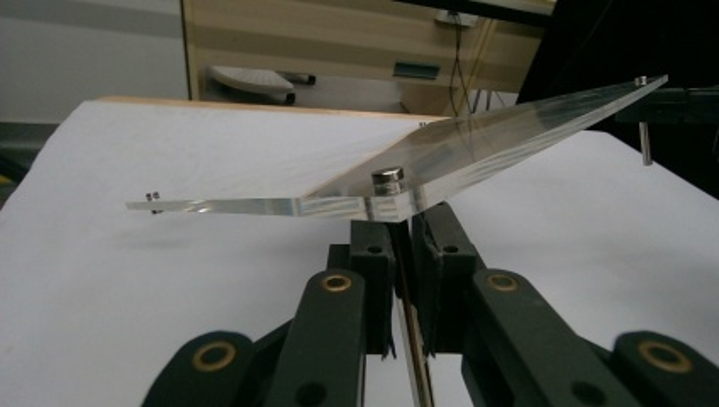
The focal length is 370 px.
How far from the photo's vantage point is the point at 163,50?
119.9 cm

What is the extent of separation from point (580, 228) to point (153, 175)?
0.424m

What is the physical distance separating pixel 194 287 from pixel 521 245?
280mm

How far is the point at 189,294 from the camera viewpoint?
0.237m

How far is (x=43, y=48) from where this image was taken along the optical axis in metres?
1.075

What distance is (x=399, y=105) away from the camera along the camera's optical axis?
2.137 metres

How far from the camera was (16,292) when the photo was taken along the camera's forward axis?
0.707 feet

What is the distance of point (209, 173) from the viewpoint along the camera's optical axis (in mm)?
342

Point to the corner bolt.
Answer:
[389,178]

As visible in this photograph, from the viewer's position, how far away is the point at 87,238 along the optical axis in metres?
0.257

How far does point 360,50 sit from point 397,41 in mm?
154

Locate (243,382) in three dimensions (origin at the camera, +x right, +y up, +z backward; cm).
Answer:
(-1.6, -2.5, -5.1)

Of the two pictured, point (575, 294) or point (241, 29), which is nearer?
point (575, 294)

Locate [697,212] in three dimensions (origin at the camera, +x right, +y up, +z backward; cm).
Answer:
(43.1, -1.1, -46.6)

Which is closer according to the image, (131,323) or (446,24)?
(131,323)

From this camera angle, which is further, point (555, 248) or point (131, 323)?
point (555, 248)

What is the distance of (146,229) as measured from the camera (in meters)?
0.273

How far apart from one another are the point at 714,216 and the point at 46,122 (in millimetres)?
1673
